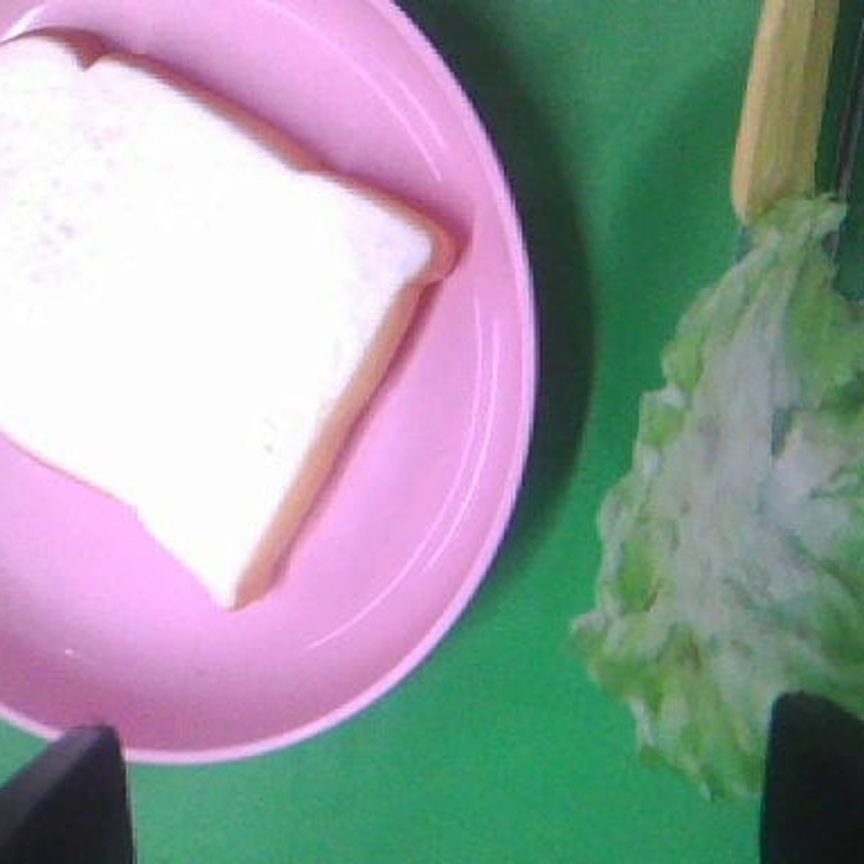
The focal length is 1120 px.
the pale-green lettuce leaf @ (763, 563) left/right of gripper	right
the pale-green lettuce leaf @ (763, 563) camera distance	22.3 centimeters
